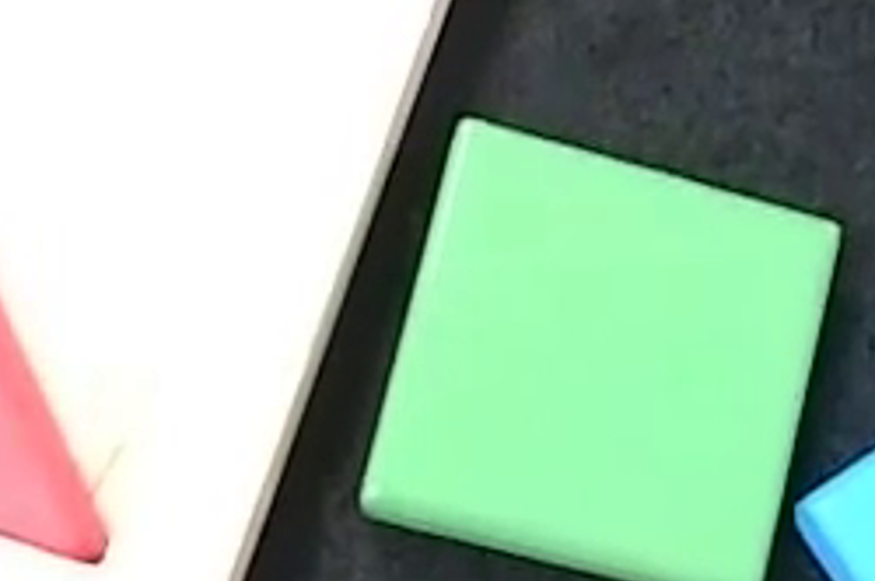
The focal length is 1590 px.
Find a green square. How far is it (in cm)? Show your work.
Pixel: (610, 323)
Opposite edges: (408, 316), (799, 413)
Apparent size = √((799 − 408)² + (413 − 316)²) = 403 px
Physical size ≈ 3.6 cm
Depth = focal length × physical size ÷ apparent size = 1590 × 3.6 ÷ 403 = 14.2 cm
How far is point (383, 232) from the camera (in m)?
0.151
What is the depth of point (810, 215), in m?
0.157
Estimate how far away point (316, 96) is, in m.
0.147
